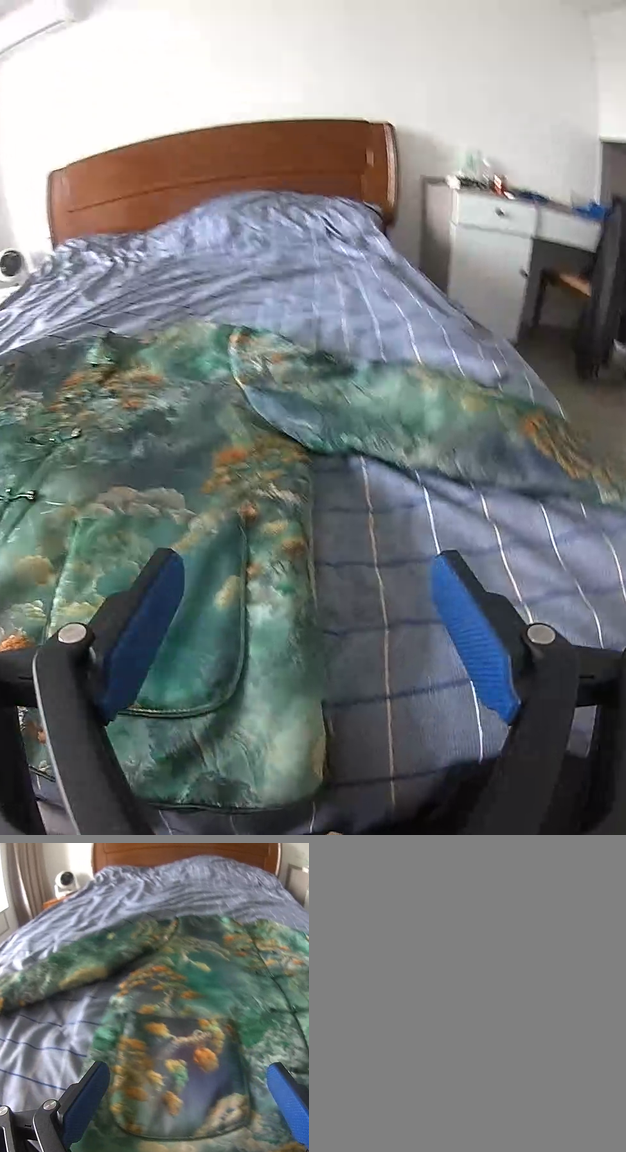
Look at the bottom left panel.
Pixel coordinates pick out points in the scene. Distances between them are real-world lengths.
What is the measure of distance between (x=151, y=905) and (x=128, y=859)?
1271 mm

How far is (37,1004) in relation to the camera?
1.036ft

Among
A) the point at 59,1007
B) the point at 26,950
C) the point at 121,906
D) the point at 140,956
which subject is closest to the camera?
the point at 59,1007

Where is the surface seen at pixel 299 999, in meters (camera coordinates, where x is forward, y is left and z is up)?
(0.244, -0.224, 0.000)

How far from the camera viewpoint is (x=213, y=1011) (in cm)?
24.1

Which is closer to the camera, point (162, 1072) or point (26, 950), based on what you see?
point (162, 1072)

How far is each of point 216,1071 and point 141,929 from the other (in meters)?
0.37

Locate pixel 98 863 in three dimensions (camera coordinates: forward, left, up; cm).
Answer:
(155.8, 61.9, 132.9)

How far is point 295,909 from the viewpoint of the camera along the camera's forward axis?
775 mm

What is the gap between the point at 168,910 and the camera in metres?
0.59

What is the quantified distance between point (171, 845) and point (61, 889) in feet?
3.89

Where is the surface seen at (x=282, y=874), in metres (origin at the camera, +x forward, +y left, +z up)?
(1.413, -1.266, 1.340)

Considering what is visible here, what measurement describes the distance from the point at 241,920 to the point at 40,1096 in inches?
26.89

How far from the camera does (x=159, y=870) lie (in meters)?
1.36

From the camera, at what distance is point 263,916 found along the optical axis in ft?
2.00

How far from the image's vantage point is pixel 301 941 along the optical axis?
1.289 feet

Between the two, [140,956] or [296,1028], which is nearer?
[296,1028]

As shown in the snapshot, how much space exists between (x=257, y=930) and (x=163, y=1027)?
0.42 meters

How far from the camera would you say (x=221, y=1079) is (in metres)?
0.17

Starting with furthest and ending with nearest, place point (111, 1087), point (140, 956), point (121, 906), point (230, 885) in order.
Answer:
point (230, 885) > point (121, 906) > point (140, 956) > point (111, 1087)

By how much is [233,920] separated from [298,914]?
0.59 meters

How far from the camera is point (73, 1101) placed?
7.5 centimetres
